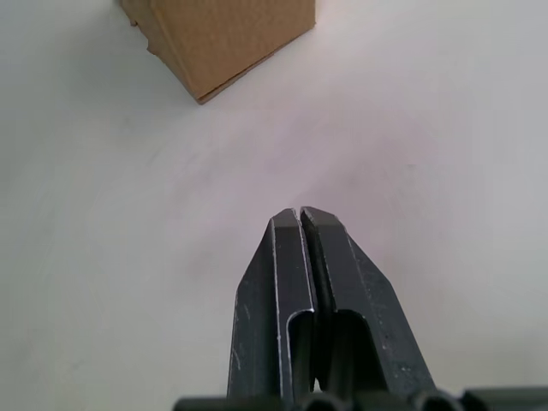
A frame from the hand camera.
Q1. how far away is the point at (155, 166) from the camera in this shot
Options: 1.5 inches | 3.0 inches | 12.2 inches | 6.0 inches
A1. 6.0 inches

Q2. The point at (246, 65) — depth?
Options: 21.3 inches | 11.7 inches | 6.5 inches | 3.6 inches
A2. 6.5 inches

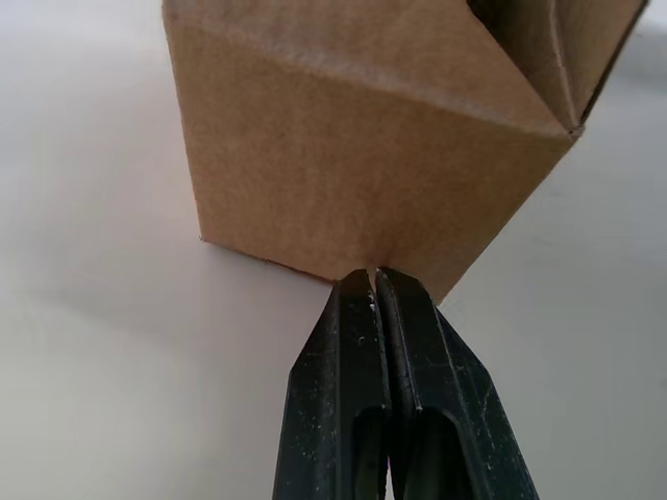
Q3. how far away is the point at (221, 126) from the camera in this shot
Options: 6.8 inches | 1.4 inches | 3.1 inches
A3. 3.1 inches

Q4. The point at (529, 184) — depth?
Options: 1.6 inches | 2.9 inches | 8.7 inches | 5.0 inches
A4. 2.9 inches

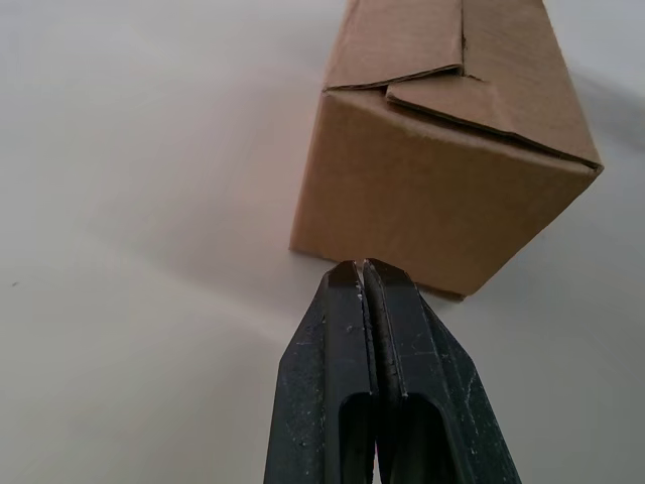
Q5. how far away is the point at (470, 223) from the camera in this shot
Options: 2.1 inches | 9.4 inches | 4.4 inches
A5. 4.4 inches

Q6. The point at (498, 133) — depth?
Options: 3.7 inches | 7.6 inches | 1.8 inches
A6. 3.7 inches

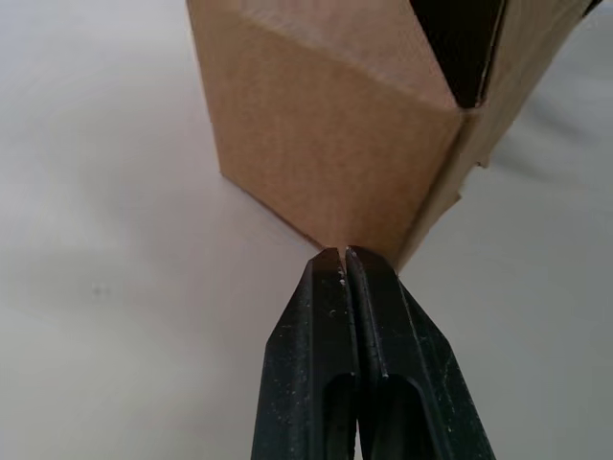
Q7. how far away is the point at (361, 327) from the camera in this shot
Options: 9.6 inches | 18.6 inches | 2.6 inches | 5.0 inches
A7. 2.6 inches

Q8. The point at (418, 171) — depth?
Options: 2.8 inches | 1.1 inches | 4.4 inches | 1.8 inches
A8. 2.8 inches

